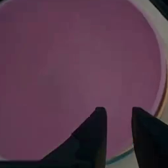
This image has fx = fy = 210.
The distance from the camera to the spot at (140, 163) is 9 cm.
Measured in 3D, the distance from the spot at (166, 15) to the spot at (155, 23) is 3 cm.
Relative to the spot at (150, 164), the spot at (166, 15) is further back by 29 cm.
